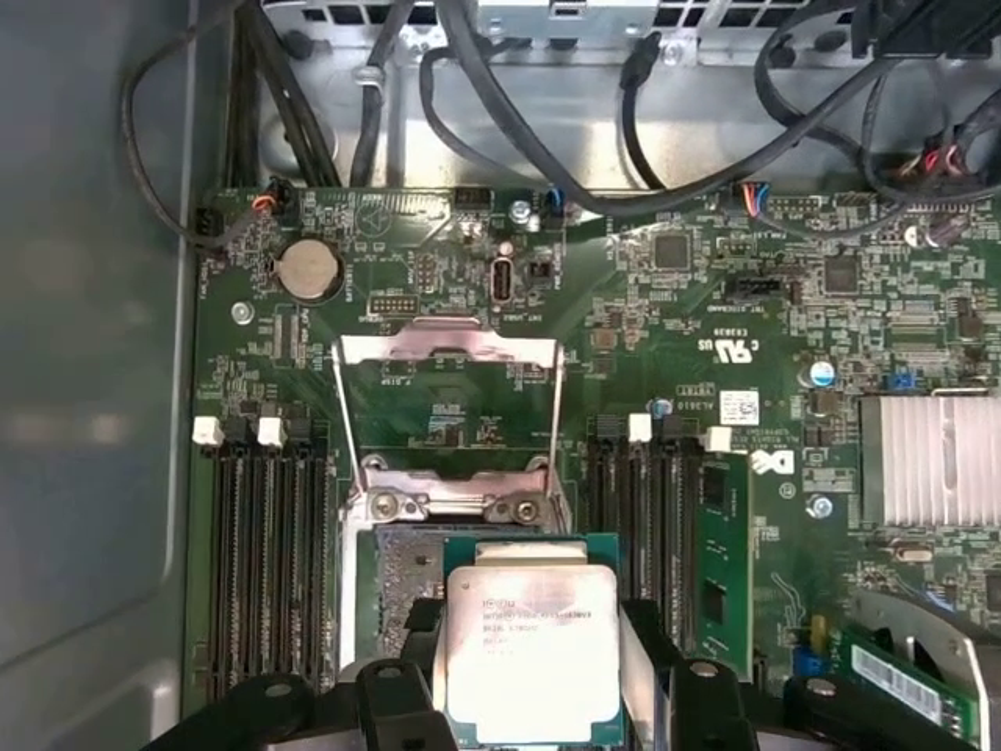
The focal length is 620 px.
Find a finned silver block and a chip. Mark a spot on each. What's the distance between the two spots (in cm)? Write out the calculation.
Finned silver block: at (929, 446), depth ≈ 19.5 cm
Chip: at (668, 246), depth ≈ 21.2 cm
Gap across the image ≈ 10.3 cm
Depth gap = 21.2 - 19.5 = 1.7 cm
Total distance = sqrt(gap across the image^2 + depth gap^2) = sqrt(10.3^2 + 1.7^2) = 10.4 cm
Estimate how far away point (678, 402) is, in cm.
20.8
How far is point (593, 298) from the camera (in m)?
0.21
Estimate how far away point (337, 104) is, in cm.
23.4
